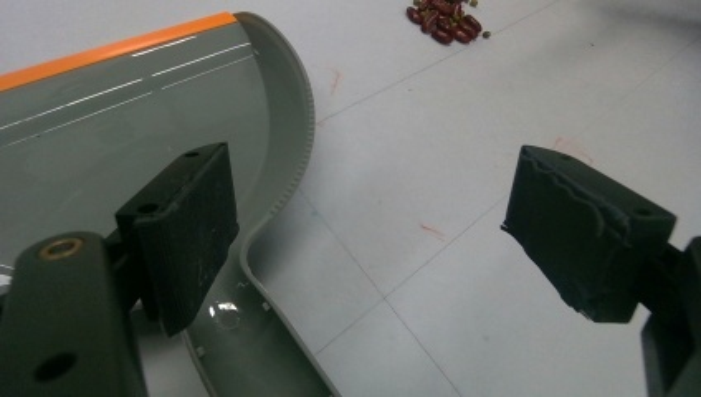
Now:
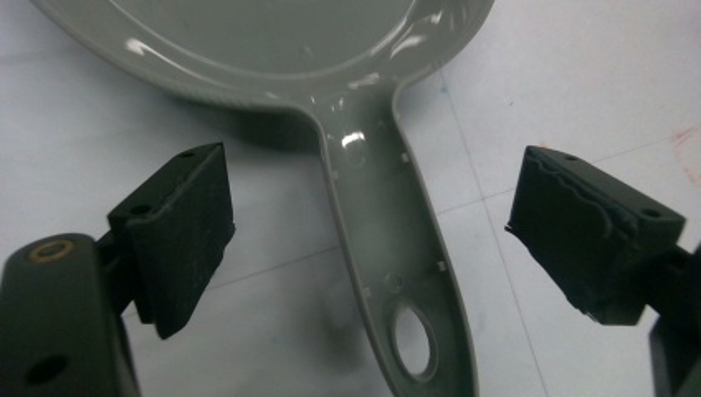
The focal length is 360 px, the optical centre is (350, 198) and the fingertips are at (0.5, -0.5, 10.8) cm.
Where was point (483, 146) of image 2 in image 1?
[367, 248]
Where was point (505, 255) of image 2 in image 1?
[425, 345]
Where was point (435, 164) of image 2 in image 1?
[327, 283]
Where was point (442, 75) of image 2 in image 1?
[308, 201]
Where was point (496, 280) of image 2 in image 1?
[427, 375]
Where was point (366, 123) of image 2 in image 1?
[228, 286]
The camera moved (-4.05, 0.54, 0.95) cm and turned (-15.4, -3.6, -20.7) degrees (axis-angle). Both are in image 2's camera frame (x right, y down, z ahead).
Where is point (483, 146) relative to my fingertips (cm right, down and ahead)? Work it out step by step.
Same point in image 1: (367, 248)
Lens distortion: small
With the camera's turn undone = (367, 248) rotated by (15.4, 3.6, 20.7) degrees = (388, 160)
Shift in x = 388 − 483 = -95 px
Pixels from centre = 388 − 350 = 38 px
Depth = (focal length × move right − pixels from centre × move ahead) / shift = (360 × (-4.05) − 38 × 0.95) / (-95) = (-1458 − 36.1) / (-95) = -1494.1 / (-95) = 15.7 cm
Right of the camera = (x − centre x) × depth / focal length = (483 − 350) × 15.7 / 360 = 5.8 cm
Down from the camera = (y − centre y) × depth / focal length = (146 − 198) × 15.7 / 360 = -2.3 cm
From the fingertips = (right, down, depth) − fingertips = (5.8, -2.3, 15.7) − (0.5, -0.5, 10.8) = (5.3, -1.8, 4.9) cm
Between the fingers? no
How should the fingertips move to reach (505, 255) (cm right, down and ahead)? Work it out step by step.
Same point in image 1: (425, 345)
Lens distortion: small
With the camera's turn undone = (425, 345) rotated by (15.4, 3.6, 20.7) degrees = (405, 263)
Shift in x = 405 − 505 = -100 px
Pixels from centre = 405 − 350 = 55 px
Depth = (focal length × move right − pixels from centre × move ahead) / shift = (360 × (-4.05) − 55 × 0.95) / (-100) = (-1458 − 52.25) / (-100) = -1510.25 / (-100) = 15.1 cm
Right of the camera = (x − centre x) × depth / focal length = (505 − 350) × 15.1 / 360 = 6.5 cm
Down from the camera = (y − centre y) × depth / focal length = (255 − 198) × 15.1 / 360 = 2.4 cm
From the fingertips = (right, down, depth) − fingertips = (6.5, 2.4, 15.1) − (0.5, -0.5, 10.8) = (6.0, 2.9, 4.3) cm
Between the fingers? no
